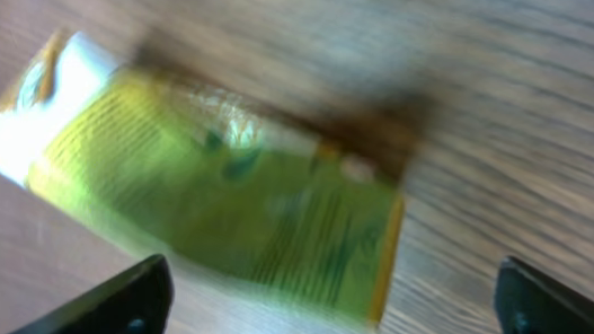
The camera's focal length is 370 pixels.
how far from the glossy green packet located at (201, 183) are the gripper tips right now
Measure in inches. Leave out the unit. 2.2
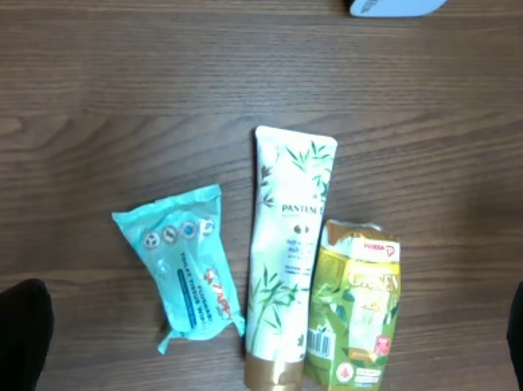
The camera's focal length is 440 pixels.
how far from the teal packet located at (171, 229) are the gripper tips right now
Measure in inches. Leave out the unit. 10.3
